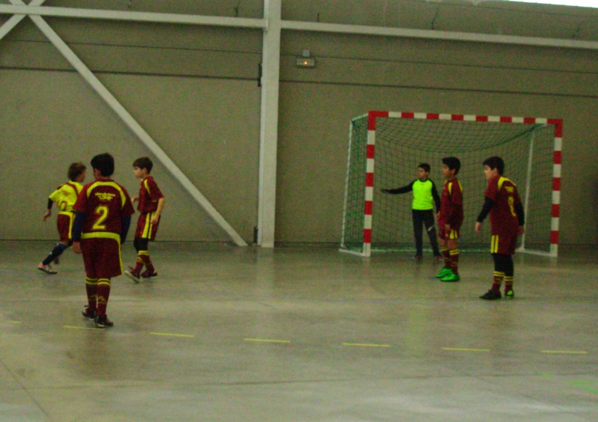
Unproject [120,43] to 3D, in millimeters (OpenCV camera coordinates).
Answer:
(-3557, -3350, 16406)

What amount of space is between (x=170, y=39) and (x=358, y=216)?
17.4 ft

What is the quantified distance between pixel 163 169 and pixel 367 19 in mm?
5332

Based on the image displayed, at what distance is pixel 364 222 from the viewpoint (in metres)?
15.5

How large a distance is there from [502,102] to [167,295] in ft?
36.3

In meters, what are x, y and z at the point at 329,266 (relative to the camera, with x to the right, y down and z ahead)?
(0.49, 0.90, 13.24)

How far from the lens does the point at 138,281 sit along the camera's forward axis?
10.3 meters

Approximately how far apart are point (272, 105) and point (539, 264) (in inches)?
239

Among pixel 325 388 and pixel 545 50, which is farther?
pixel 545 50

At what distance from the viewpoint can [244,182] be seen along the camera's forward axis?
56.3 feet

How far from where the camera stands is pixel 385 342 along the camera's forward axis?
6.90 metres

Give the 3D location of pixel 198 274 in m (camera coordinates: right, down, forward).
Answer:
(-1.43, 0.90, 11.68)

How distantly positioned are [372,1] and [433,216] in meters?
5.37

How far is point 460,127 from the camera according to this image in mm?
18219

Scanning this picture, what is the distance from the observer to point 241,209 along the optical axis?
1723 cm

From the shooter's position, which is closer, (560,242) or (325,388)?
(325,388)

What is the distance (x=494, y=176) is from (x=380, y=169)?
822cm

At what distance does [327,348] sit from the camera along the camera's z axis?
260 inches

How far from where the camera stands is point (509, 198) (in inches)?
378

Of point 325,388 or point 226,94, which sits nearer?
point 325,388

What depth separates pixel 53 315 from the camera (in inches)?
307
